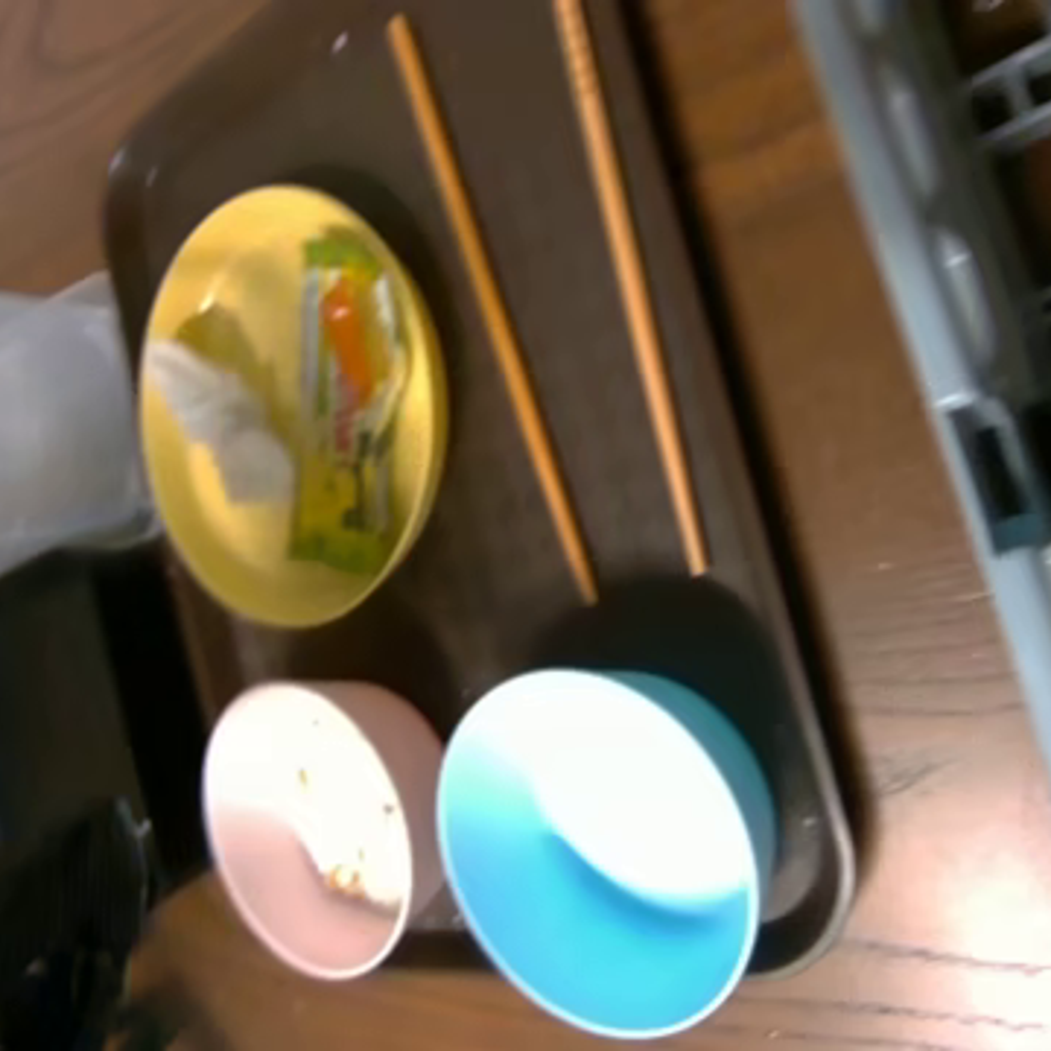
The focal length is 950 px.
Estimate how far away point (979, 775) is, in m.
0.279
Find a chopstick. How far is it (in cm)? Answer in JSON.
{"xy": [407, 54], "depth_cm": 36.2}
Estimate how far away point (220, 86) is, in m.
0.420
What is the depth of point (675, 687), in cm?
31.6
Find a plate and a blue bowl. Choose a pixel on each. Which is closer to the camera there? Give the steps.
Plate: pixel (290, 556), depth ≈ 39.5 cm
Blue bowl: pixel (602, 798), depth ≈ 34.6 cm
Compare the depths: 34.6 < 39.5
Answer: blue bowl
